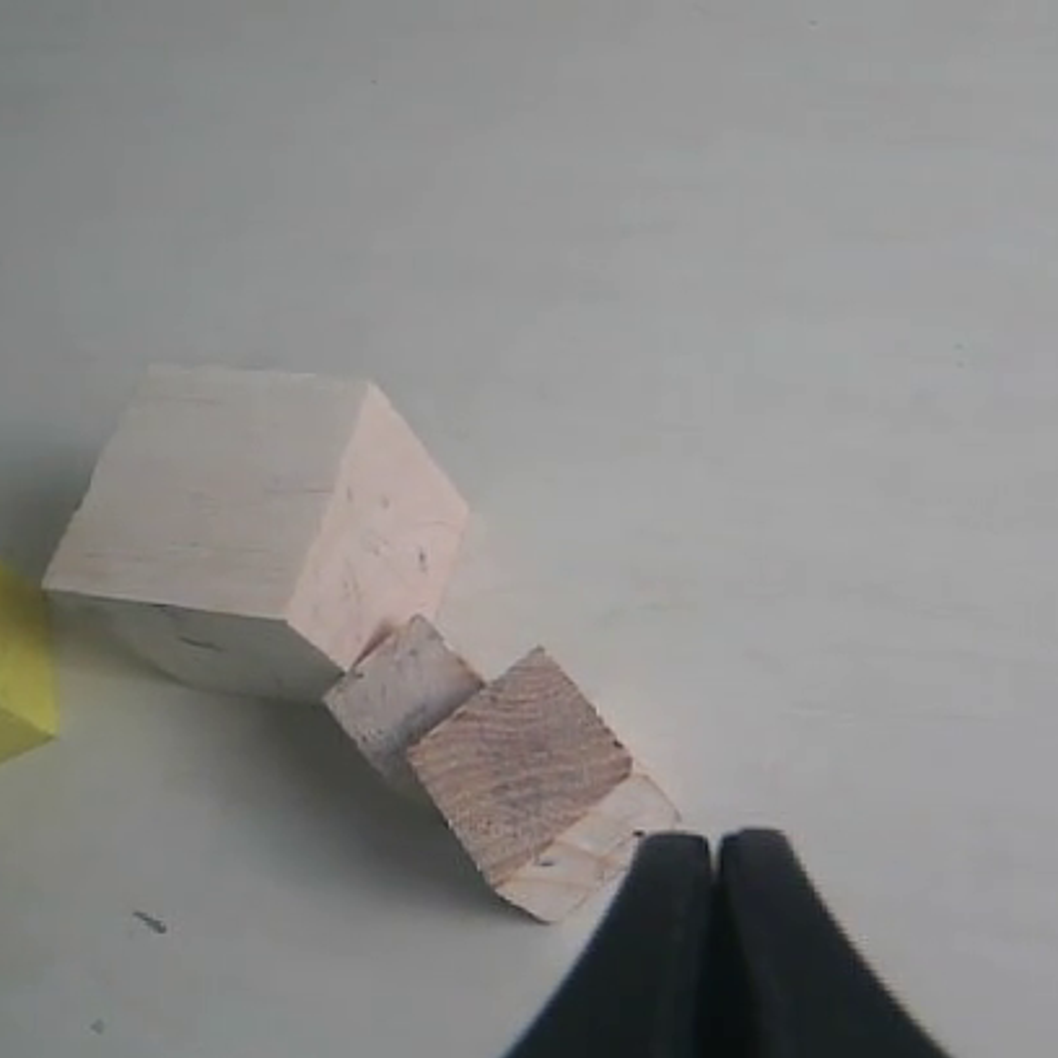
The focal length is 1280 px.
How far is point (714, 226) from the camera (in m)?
0.48
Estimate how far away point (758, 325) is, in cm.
45.4
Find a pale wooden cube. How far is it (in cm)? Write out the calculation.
Pixel: (268, 525)
Edges: (107, 452), (437, 609)
Apparent size = sqrt((437 - 107)^2 + (609 - 452)^2) = 365 px
Real size ≈ 10.9 cm
Distance = focal length * real size / apparent size = 1280 * 10.9 / 365 = 38.2 cm
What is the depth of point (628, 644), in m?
0.41
